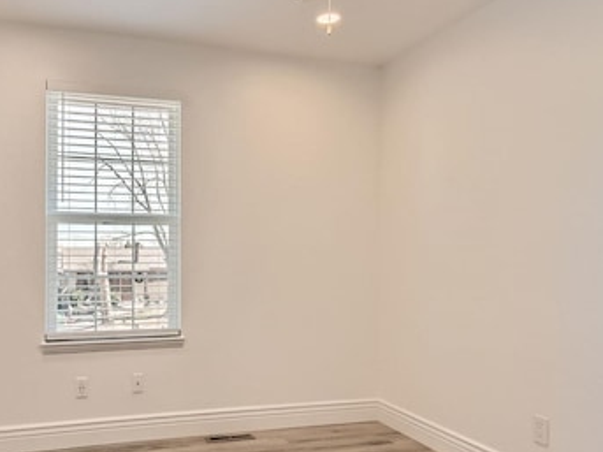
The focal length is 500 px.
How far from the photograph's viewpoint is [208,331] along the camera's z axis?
3.09m

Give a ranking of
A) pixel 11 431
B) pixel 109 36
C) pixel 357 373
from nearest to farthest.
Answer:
pixel 11 431
pixel 109 36
pixel 357 373

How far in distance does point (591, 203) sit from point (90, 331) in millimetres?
2598

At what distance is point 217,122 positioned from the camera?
3.21 metres

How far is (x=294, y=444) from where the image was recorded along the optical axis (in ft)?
9.84

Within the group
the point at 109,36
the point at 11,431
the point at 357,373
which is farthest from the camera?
the point at 357,373

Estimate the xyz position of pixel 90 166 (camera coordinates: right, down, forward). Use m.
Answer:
(-1.28, -0.36, 2.85)

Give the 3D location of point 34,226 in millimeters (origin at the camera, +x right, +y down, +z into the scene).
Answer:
(-1555, -6, 2653)

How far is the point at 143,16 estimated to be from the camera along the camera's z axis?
2.78m

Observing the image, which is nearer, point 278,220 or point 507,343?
point 507,343

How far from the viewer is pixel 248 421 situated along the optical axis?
3153 mm

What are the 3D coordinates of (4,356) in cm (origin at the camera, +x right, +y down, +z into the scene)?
(-170, 74, 251)

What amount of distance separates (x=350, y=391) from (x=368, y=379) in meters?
0.16

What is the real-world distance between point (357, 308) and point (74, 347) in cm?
193

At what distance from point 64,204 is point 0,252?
0.45 metres

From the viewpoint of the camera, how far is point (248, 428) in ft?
10.3

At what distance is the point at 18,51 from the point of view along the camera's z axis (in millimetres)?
2687

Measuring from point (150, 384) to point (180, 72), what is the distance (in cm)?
196

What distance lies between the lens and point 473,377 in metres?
2.91

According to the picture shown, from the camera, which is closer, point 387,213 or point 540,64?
point 540,64

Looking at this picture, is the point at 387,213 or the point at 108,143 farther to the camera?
the point at 387,213

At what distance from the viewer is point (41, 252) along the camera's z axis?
2.66 m

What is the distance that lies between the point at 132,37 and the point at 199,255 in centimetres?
140
